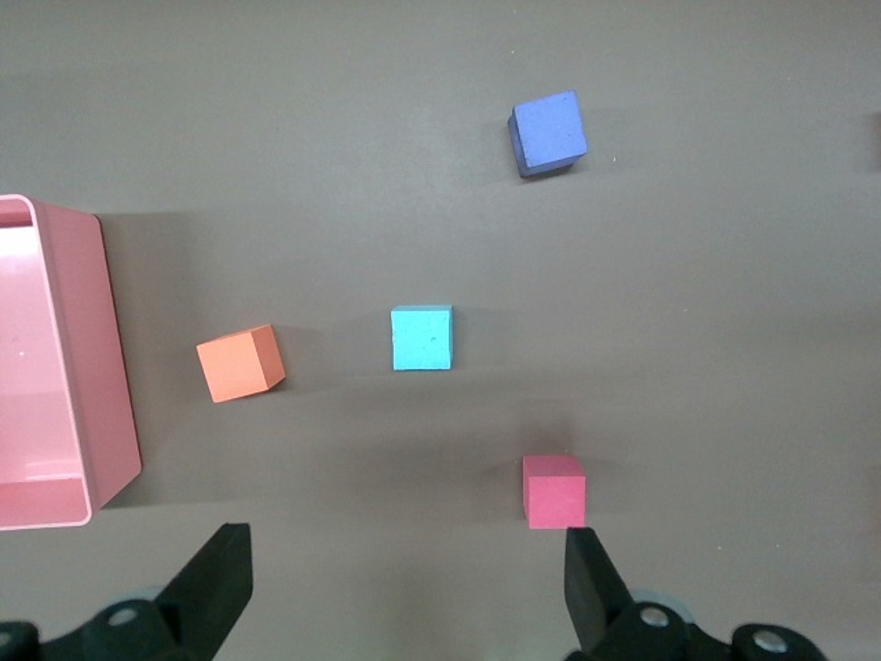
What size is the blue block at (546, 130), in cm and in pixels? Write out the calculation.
True size ≈ 6.6 cm
Edge pixels: (539, 99), (556, 168)
Apparent size = √((556 − 539)² + (168 − 99)²) = 71 px
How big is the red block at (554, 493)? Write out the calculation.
True size ≈ 7.5 cm
Edge pixels: (554, 456), (554, 528)
Apparent size = 528 − 456 = 72 px
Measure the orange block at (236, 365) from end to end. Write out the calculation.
True size ≈ 7.6 cm
Edge pixels: (205, 374), (278, 354)
Apparent size = √((278 − 205)² + (374 − 354)²) = 76 px
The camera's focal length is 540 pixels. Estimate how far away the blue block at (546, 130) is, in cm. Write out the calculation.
Depth = focal length × true size / apparent size = 540 × 6.6 / 71 = 50.2 cm
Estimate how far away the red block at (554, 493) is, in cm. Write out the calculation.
Depth = focal length × true size / apparent size = 540 × 7.5 / 72 = 56.2 cm
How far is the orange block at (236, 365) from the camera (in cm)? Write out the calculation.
Depth = focal length × true size / apparent size = 540 × 7.6 / 76 = 54.0 cm
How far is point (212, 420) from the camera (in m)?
0.61
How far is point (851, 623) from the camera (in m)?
0.63
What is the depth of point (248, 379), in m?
0.54
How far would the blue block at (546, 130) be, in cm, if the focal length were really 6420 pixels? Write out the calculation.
Depth = focal length × true size / apparent size = 6420 × 6.6 / 71 = 596.8 cm
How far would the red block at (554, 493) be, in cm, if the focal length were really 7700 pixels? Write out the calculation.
Depth = focal length × true size / apparent size = 7700 × 7.5 / 72 = 802.1 cm
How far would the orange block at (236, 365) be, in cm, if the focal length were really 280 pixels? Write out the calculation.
Depth = focal length × true size / apparent size = 280 × 7.6 / 76 = 28.0 cm
